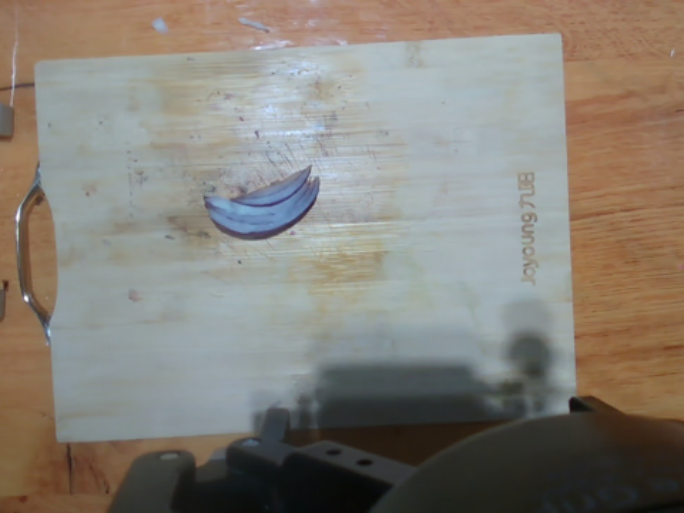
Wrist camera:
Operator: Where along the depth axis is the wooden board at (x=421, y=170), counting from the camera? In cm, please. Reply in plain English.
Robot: From the lens, the wooden board at (x=421, y=170) is about 40.8cm away.
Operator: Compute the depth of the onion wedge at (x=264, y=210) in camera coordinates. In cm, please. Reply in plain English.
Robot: The picture puts the onion wedge at (x=264, y=210) at a depth of 40.0cm.
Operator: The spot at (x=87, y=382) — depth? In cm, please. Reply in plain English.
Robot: From where the picture was taken, the spot at (x=87, y=382) is about 40.6cm away.
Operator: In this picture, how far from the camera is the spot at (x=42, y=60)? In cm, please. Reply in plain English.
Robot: Seen from the camera, the spot at (x=42, y=60) lies at a depth of 41.7cm.
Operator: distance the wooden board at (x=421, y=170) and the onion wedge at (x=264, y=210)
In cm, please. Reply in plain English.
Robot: The 3D distance between the wooden board at (x=421, y=170) and the onion wedge at (x=264, y=210) comes to 10.2cm.
